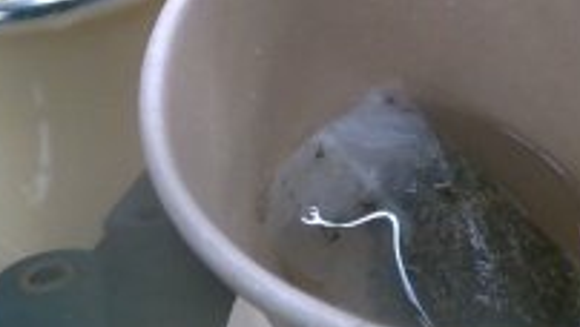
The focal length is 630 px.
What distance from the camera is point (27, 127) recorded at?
138 mm

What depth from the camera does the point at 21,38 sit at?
10.8 cm

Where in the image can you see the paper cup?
(472, 144)

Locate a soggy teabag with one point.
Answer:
[420, 228]

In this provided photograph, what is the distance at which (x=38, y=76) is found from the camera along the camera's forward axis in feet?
0.395

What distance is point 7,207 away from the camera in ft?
0.759
